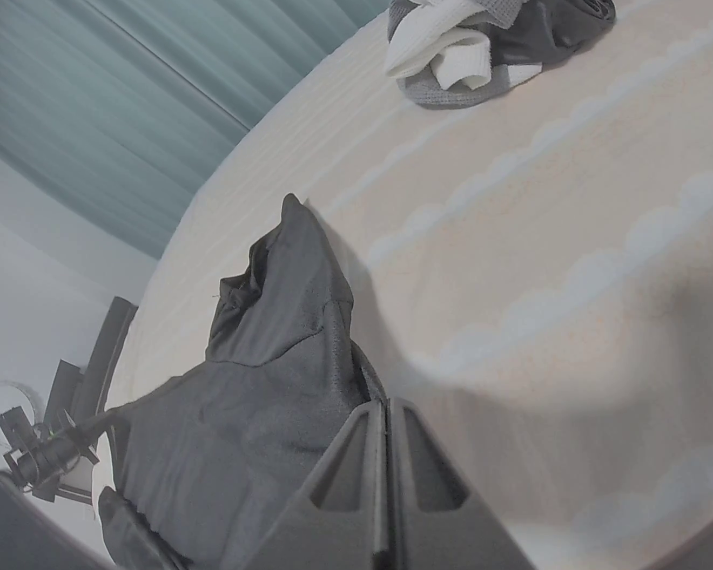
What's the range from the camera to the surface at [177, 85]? Roughly 44.8 in.
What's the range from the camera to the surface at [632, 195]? Roughly 3.0 in.
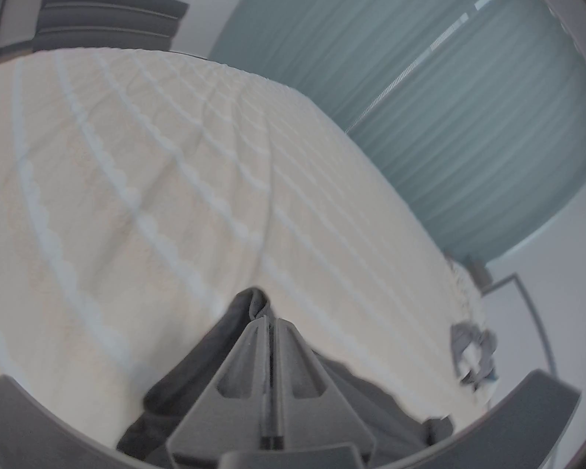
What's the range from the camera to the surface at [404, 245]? Roughly 23.4 in.
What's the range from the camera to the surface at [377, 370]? Roughly 8.8 in.
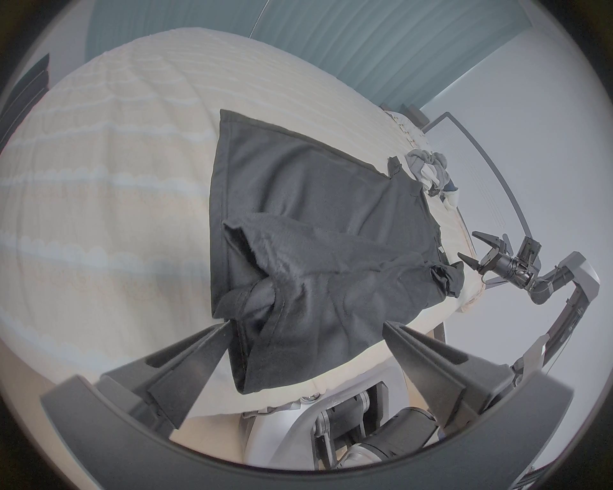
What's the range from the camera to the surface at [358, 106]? Roughly 25.0 in.
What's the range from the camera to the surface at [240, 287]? Roughly 4.9 in.
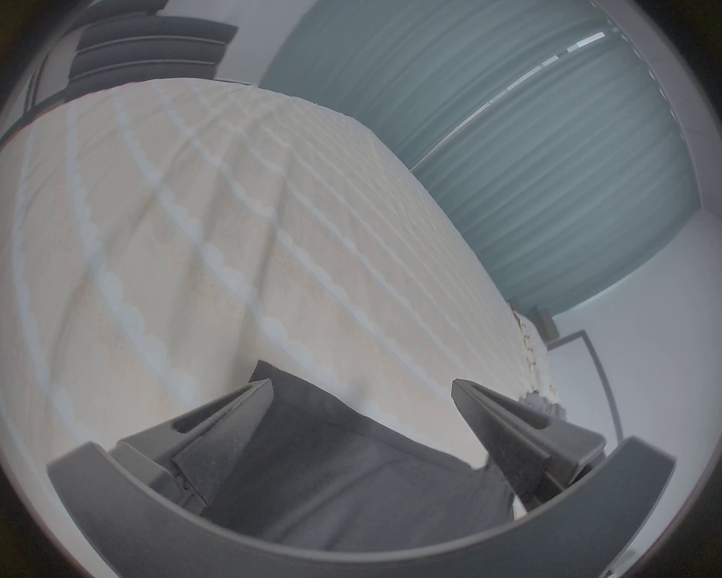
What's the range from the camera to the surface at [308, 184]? Roughly 10.5 in.
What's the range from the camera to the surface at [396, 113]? Roughly 41.6 in.
